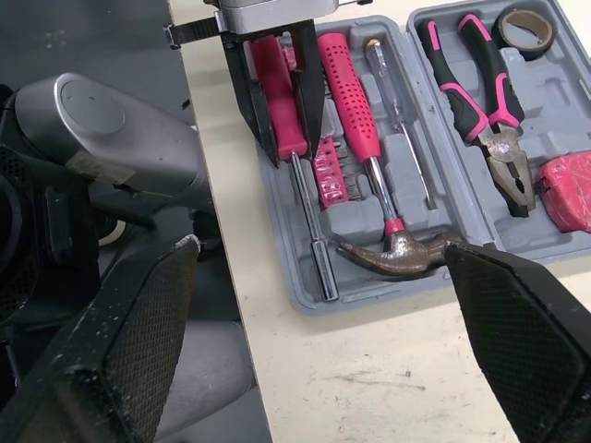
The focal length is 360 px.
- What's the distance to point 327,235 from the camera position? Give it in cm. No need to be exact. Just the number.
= 22
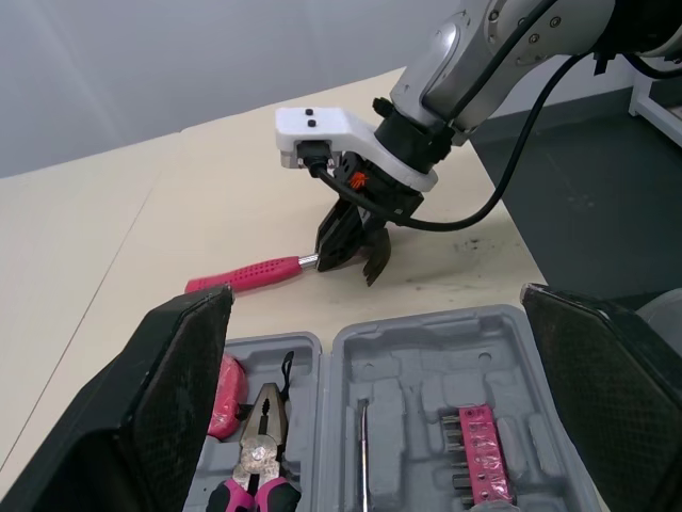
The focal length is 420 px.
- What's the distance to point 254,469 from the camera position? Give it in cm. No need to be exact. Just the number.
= 23
